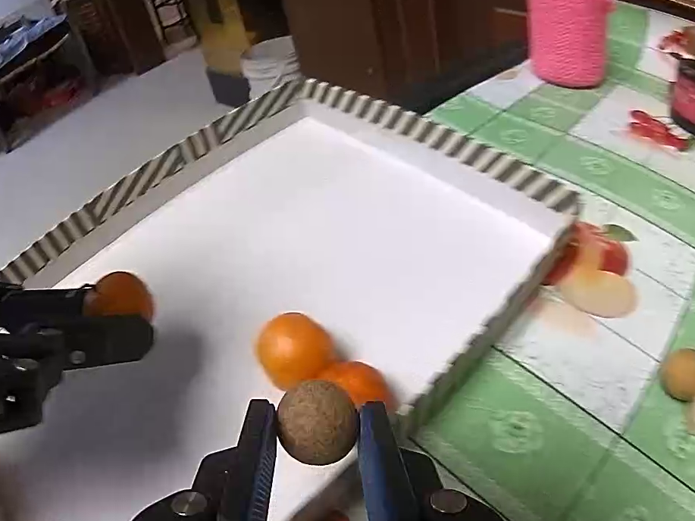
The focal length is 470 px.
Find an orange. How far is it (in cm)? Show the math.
Pixel: (294, 348)
Edges: (262, 366), (324, 330)
Span in the image = √((324 - 262)² + (366 - 330)²) = 72 px
Physical span ≈ 2.9 cm
Depth = focal length · physical span / span in the image = 470 · 2.9 / 72 = 18.9 cm
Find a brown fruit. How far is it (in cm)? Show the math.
Pixel: (320, 423)
Edges: (317, 380), (317, 465)
Span in the image = 465 - 380 = 85 px
Physical span ≈ 2.2 cm
Depth = focal length · physical span / span in the image = 470 · 2.2 / 85 = 12.2 cm
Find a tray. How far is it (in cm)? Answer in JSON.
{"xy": [324, 201], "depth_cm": 28.3}
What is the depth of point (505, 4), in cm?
105.0
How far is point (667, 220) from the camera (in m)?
0.23
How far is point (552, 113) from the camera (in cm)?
33.2
